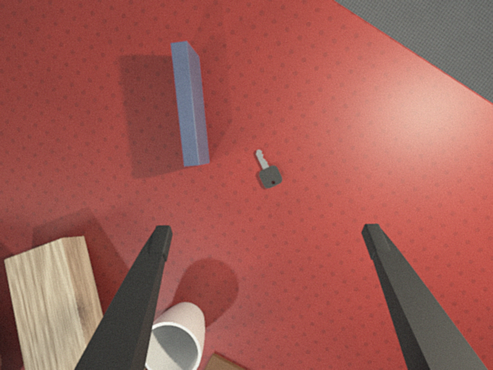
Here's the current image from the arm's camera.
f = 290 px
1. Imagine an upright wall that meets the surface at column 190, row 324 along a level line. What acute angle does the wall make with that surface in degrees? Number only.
4
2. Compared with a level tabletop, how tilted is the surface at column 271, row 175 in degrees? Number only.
0
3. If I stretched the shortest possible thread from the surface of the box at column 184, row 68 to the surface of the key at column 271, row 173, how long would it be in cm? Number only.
5
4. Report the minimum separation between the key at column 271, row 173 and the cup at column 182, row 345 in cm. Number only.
15
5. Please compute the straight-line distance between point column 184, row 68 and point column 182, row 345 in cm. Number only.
28
